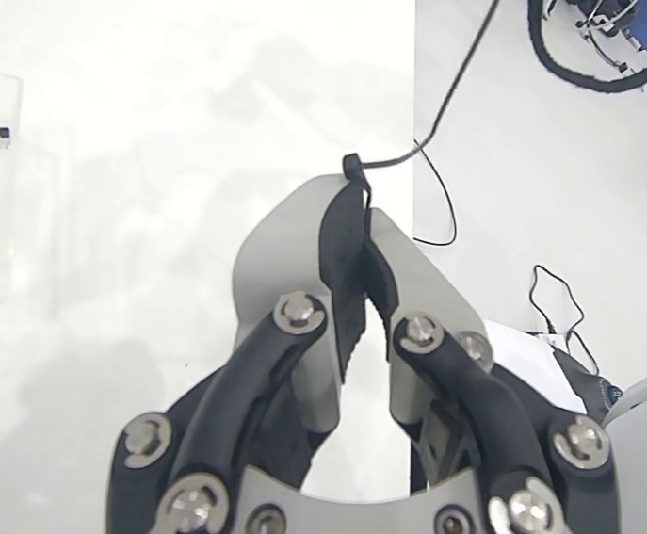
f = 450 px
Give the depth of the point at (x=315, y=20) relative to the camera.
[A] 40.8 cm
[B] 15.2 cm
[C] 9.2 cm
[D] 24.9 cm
A
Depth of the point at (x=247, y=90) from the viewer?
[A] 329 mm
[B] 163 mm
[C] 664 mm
A
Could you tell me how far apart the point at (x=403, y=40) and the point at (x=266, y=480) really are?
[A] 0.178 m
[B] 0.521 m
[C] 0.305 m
B
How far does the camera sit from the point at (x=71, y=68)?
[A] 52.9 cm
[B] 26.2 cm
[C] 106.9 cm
B
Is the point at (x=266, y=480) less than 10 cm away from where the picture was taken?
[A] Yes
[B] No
A
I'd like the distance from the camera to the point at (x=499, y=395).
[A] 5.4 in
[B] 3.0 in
B
